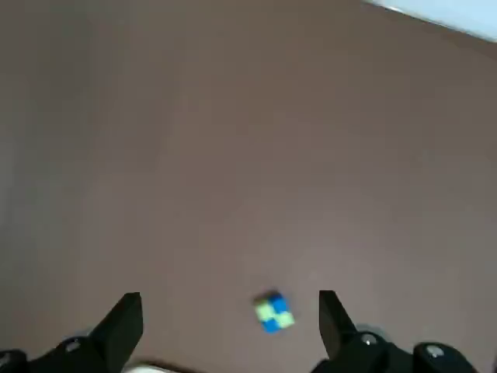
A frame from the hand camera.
1. Please estimate the fingertips' distance from the puzzle cube. (Unit: cm) Roughly is fine.
31
